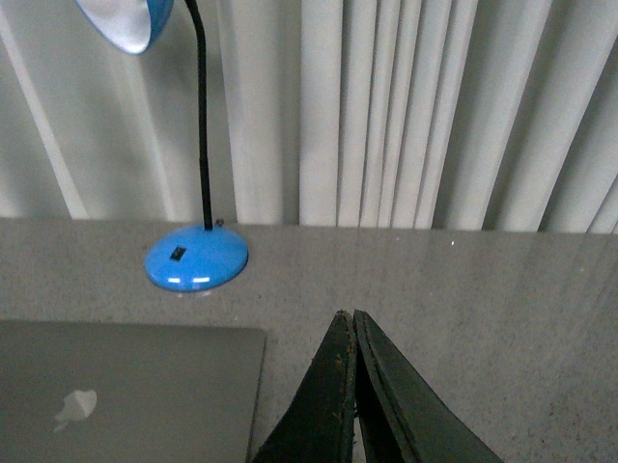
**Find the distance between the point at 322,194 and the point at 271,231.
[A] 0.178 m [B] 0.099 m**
[B]

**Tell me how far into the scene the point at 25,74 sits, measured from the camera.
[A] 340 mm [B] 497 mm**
[B]

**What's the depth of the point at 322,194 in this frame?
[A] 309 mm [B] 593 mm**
[B]

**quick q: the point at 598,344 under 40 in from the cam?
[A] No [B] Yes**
[B]

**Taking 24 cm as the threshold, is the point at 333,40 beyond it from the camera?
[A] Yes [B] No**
[A]

